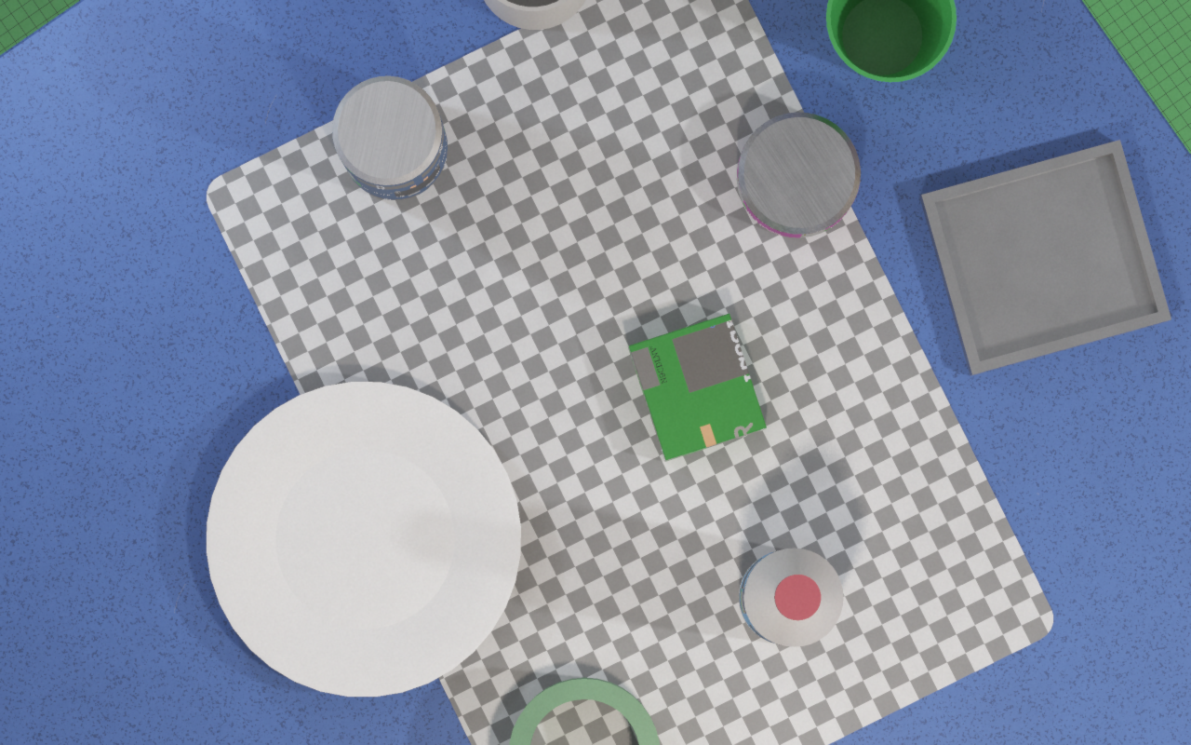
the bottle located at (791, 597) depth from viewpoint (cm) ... 258
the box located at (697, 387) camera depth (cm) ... 273
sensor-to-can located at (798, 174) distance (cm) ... 274
